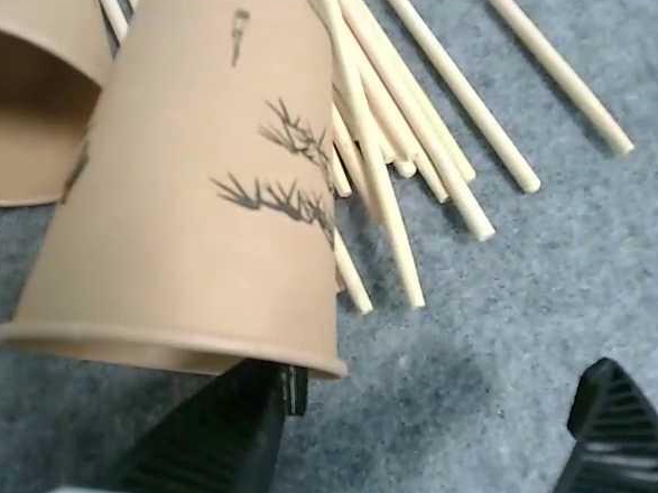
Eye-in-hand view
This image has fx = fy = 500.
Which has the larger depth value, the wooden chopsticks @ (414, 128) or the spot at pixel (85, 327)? wooden chopsticks @ (414, 128)
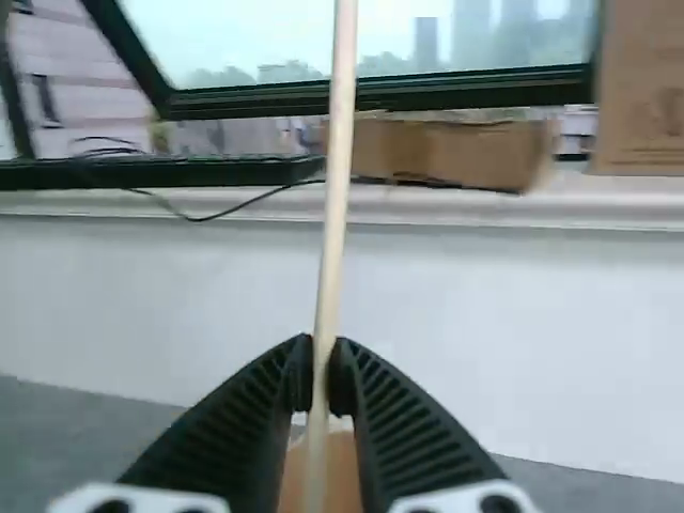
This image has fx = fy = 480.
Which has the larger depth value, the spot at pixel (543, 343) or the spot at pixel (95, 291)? spot at pixel (95, 291)
